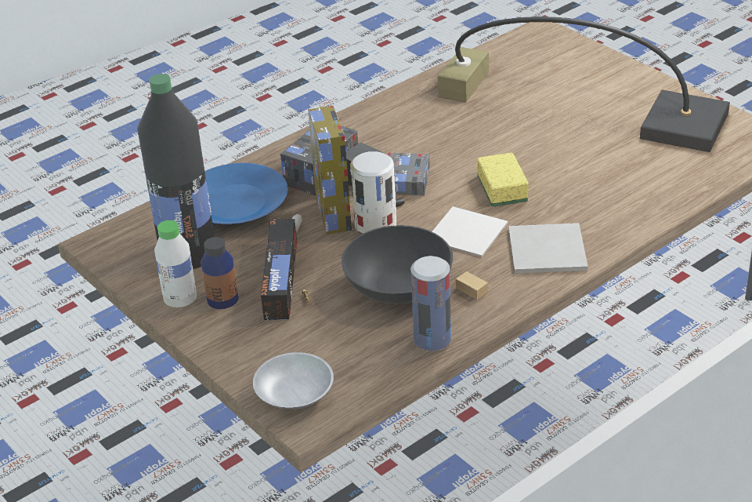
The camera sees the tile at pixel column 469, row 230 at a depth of 216 cm.
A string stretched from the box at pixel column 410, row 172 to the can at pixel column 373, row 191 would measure 16 cm.
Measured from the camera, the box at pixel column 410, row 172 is 226 cm away.
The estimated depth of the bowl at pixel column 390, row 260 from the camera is 211 cm.
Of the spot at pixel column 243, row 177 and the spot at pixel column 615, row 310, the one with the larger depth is the spot at pixel column 615, row 310.
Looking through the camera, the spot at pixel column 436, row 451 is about 298 cm away.
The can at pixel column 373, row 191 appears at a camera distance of 211 cm.
